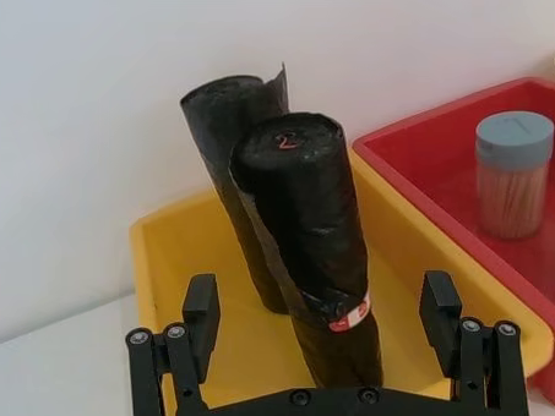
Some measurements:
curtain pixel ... no curtain in view
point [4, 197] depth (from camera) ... 14.1 inches
